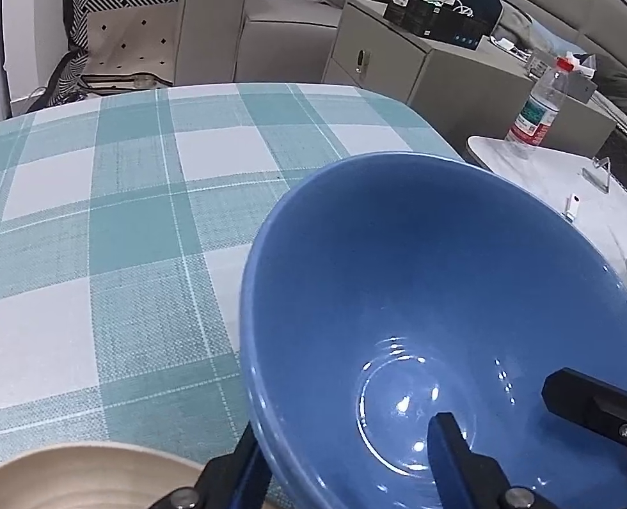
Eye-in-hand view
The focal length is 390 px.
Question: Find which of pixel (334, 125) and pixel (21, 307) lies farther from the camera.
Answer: Pixel (334, 125) lies farther out.

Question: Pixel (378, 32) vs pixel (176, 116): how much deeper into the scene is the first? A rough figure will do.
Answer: Approximately 41 cm.

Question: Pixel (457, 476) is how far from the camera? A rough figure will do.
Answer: I'd say 8 cm.

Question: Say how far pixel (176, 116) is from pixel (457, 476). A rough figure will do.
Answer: Straight line: 37 cm.

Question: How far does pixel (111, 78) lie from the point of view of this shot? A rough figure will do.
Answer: The depth is 136 cm.

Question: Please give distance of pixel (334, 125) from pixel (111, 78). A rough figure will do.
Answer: It comes to 144 cm.

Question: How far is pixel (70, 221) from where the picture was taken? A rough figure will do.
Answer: Estimated at 24 cm.

